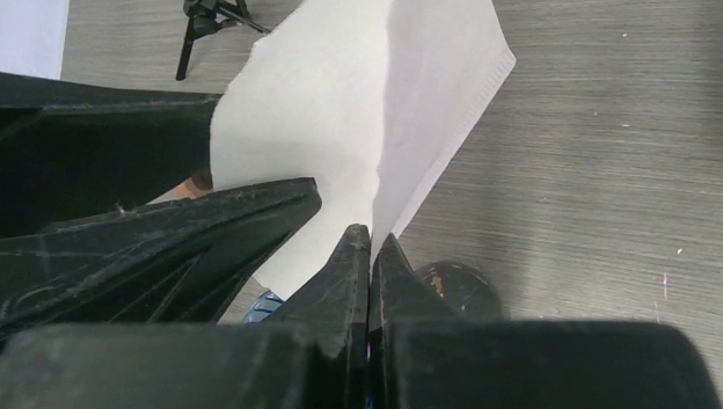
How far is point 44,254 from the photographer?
89mm

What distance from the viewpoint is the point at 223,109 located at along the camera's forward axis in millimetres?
133

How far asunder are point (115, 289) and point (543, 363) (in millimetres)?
89

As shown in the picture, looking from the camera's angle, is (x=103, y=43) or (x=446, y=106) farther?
(x=103, y=43)

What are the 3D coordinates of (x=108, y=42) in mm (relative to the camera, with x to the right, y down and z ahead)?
(-315, -203, 625)

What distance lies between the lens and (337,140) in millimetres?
141

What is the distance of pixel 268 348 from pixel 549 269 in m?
0.363

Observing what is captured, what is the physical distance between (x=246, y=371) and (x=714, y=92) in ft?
1.241

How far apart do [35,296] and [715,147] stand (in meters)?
0.369

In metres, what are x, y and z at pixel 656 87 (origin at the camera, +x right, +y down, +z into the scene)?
(0.202, -0.080, 0.331)

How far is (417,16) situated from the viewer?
0.410 ft

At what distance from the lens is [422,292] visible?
95 mm

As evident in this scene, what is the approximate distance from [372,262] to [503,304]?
11.54 inches

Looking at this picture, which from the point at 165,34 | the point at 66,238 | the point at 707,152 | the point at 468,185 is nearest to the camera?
the point at 66,238

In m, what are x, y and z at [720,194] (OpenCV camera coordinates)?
(0.232, -0.007, 0.313)

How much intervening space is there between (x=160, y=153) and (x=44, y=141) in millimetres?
29

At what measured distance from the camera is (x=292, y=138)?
0.453ft

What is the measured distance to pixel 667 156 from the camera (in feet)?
1.073

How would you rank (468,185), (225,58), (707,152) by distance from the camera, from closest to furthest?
(707,152) → (468,185) → (225,58)

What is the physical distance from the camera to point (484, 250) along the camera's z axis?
1.278ft

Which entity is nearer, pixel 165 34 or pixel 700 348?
pixel 700 348

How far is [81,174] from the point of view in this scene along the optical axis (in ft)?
0.433

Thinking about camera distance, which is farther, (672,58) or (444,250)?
(444,250)
